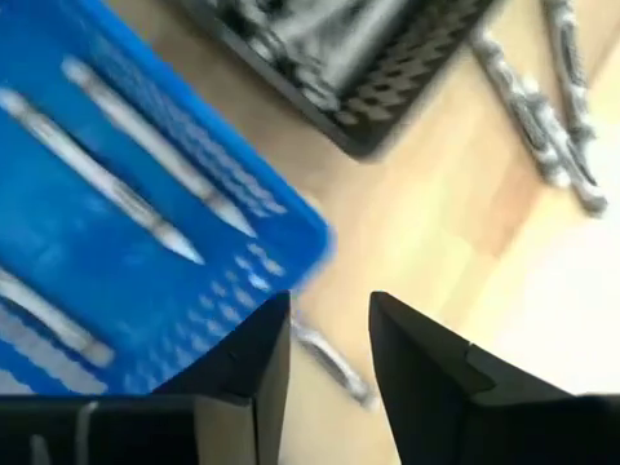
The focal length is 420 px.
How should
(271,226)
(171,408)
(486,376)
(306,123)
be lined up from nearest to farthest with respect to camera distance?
(171,408)
(486,376)
(271,226)
(306,123)

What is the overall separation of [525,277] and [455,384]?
16.5 cm

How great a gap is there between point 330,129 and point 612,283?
0.607ft

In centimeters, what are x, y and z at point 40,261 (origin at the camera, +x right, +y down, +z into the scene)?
(-10.1, 1.1, 15.3)

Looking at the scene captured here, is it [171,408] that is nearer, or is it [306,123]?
[171,408]

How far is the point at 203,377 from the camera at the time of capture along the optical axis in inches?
2.42

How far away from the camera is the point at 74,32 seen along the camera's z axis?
14.2 centimetres

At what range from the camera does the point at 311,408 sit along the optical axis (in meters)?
0.18

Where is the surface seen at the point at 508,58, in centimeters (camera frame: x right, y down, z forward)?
(9.1, -8.0, 19.5)

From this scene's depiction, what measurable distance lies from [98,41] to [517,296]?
20.4cm

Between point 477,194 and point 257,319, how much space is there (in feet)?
0.48

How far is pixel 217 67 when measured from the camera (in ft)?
0.54

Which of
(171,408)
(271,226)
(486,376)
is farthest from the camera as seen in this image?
(271,226)

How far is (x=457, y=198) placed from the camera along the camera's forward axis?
0.19m

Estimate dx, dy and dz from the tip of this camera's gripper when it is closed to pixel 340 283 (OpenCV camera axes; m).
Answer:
(0.006, 0.003, 0.074)

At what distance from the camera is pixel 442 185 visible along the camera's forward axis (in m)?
0.19

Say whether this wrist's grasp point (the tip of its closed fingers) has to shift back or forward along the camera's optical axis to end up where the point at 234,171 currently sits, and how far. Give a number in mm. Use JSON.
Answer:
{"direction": "forward", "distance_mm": 22}

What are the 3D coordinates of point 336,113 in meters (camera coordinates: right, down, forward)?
(0.010, -0.044, 0.155)

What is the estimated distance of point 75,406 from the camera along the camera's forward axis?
34 millimetres

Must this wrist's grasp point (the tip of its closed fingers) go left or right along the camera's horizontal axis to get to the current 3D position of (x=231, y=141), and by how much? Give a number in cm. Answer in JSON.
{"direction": "left", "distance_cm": 2.8}

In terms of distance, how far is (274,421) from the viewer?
73 millimetres

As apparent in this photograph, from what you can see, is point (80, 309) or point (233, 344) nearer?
point (233, 344)

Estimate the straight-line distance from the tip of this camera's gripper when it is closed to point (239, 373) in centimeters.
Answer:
5.0

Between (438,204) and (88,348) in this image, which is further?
(438,204)

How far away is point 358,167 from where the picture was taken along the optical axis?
18.2cm

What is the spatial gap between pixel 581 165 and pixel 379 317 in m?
0.16
